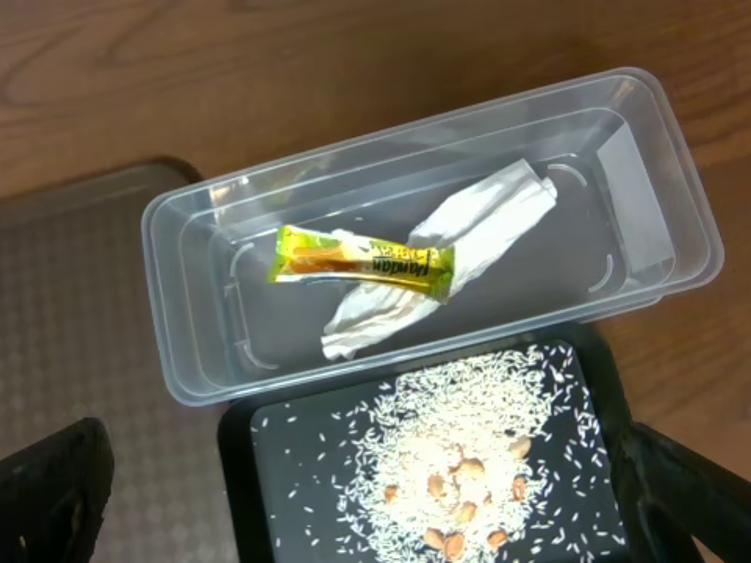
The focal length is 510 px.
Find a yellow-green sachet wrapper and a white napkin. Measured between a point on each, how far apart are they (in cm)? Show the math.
Yellow-green sachet wrapper: at (319, 257), depth ≈ 37.1 cm
White napkin: at (487, 216), depth ≈ 36.4 cm
Difference across the image ≈ 12.4 cm
Depth difference = 37.1 − 36.4 = 0.7 cm
Total distance = √(difference across the image² + depth difference²) = √(12.4² + 0.7²) = 12.4 cm
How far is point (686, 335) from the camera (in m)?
0.355
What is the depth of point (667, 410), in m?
0.349
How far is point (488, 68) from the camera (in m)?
0.407
